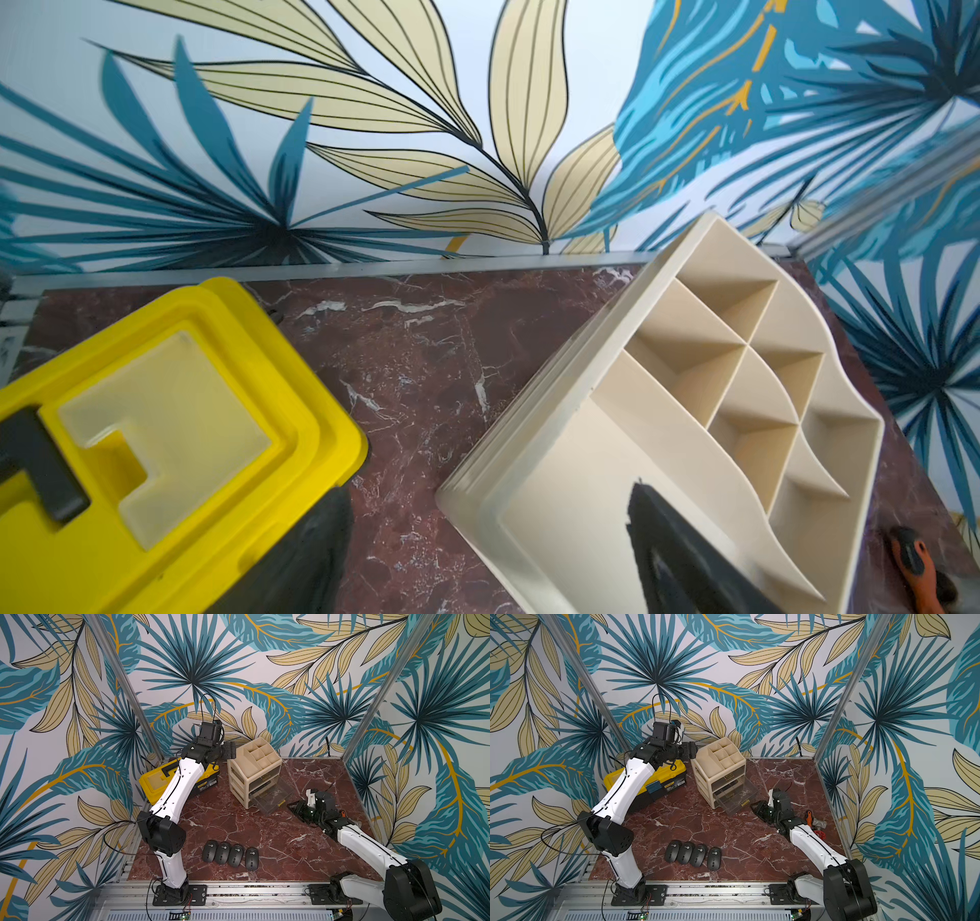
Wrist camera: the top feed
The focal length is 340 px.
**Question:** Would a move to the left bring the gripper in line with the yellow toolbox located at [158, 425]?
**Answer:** yes

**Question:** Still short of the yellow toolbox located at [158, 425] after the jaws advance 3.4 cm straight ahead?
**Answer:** yes

